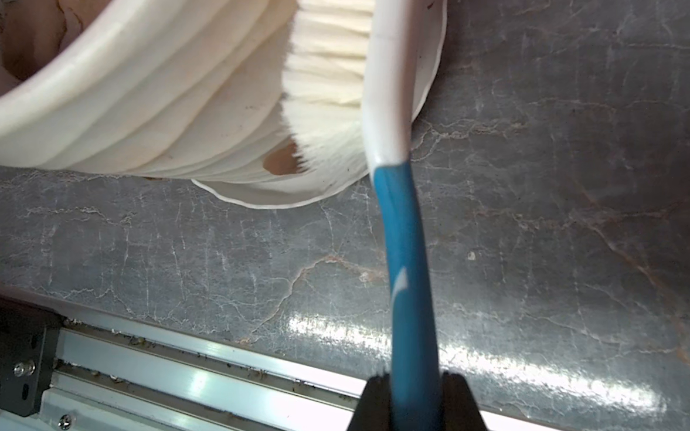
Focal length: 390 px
<question>Let me know whether the point at (51, 302) is farther from the camera than 600 millimetres. (yes/no)</question>
<answer>no</answer>
<question>I want to know how far the point at (253, 131) is from the camera. No need to be exact.</question>
<answer>152 millimetres</answer>
<question>Tell me the distance from the viewpoint to the point at (659, 67). No need to be exact.</question>
<answer>182 millimetres</answer>
